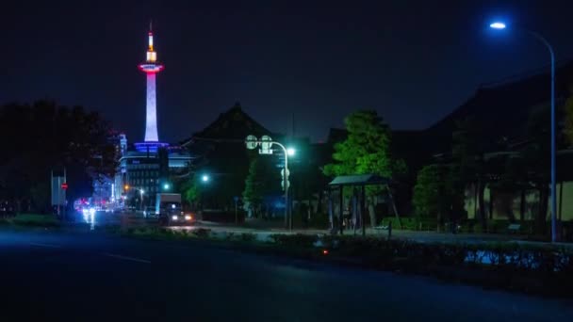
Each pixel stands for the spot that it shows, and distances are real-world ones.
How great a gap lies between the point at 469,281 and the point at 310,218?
36222 millimetres

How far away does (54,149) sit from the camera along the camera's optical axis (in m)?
60.0

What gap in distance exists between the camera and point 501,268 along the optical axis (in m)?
16.1

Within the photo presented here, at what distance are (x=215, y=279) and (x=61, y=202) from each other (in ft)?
139

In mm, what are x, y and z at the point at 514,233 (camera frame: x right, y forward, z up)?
(12076, 37500, -3825)

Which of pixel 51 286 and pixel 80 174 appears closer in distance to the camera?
pixel 51 286

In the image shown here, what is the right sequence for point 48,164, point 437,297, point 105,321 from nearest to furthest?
point 105,321 < point 437,297 < point 48,164

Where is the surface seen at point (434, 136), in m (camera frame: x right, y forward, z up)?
(11.85, 56.44, 1.92)

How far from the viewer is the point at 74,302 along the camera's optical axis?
13180 millimetres

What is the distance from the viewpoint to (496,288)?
15.2 meters

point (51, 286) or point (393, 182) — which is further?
point (393, 182)

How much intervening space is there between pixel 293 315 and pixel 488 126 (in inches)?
1231

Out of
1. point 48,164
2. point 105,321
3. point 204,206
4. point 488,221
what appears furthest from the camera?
point 204,206

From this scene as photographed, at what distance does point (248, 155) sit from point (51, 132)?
20.4 metres

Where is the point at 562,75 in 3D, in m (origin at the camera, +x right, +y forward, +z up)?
(16.93, 43.41, 5.24)

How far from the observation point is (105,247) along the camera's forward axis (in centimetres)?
2859

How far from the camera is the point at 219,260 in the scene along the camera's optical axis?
72.5 ft

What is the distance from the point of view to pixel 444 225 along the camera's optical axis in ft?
136

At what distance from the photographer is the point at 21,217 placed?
55812mm

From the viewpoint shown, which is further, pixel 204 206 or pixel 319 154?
pixel 204 206

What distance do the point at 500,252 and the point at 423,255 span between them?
268cm

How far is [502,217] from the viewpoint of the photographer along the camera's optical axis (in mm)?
42406

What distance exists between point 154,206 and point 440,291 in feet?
197
